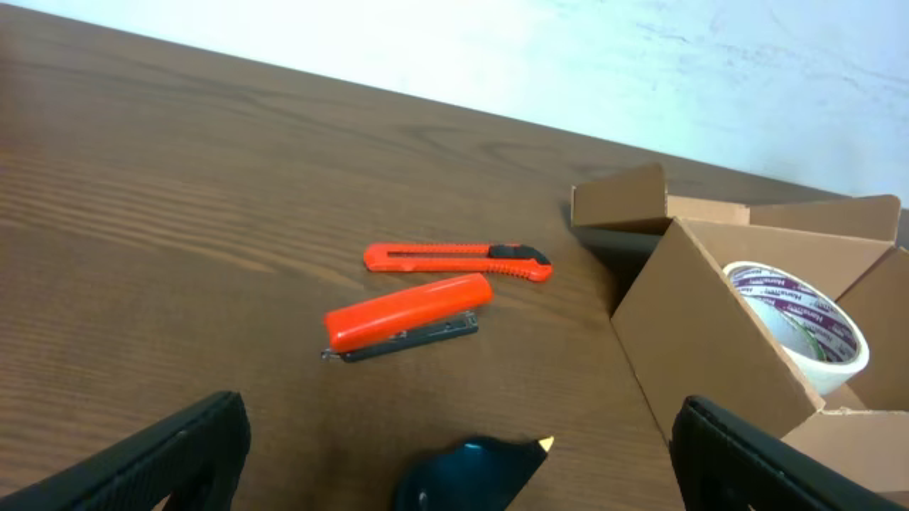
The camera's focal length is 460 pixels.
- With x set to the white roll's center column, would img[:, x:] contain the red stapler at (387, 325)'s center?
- no
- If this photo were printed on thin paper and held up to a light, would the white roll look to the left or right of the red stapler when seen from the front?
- right
